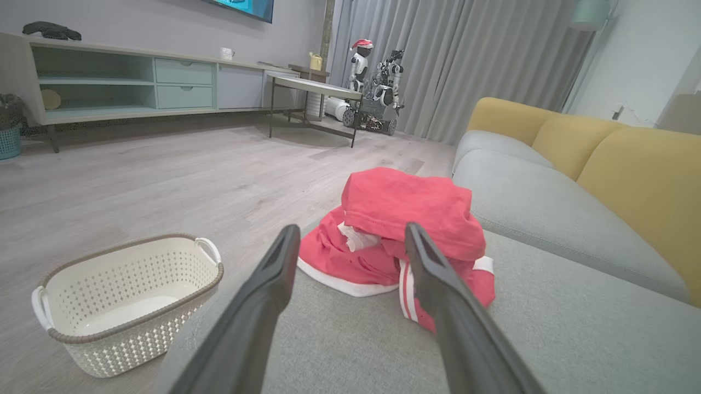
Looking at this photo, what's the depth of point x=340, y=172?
The camera is 1.77m from point x=340, y=172.

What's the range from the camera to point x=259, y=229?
1.02m, roughly.

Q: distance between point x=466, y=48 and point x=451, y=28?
Around 0.32m, point to point.

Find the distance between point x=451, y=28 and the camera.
That's 3.21m.

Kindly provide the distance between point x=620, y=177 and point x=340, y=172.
roughly 1.38m

